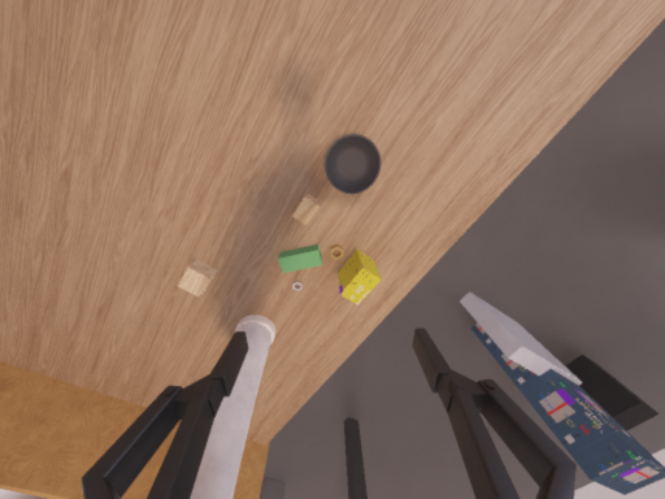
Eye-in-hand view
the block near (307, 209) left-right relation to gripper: Left.
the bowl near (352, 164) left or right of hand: Right.
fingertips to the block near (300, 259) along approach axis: 0.28 meters.
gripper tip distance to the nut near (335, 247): 0.30 meters.
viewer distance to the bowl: 0.40 meters.
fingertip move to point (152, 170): 0.30 meters to the left, 0.08 meters up, 0.31 meters forward.
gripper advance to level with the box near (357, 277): 0.23 meters.
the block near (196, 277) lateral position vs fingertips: 0.25 meters to the left.
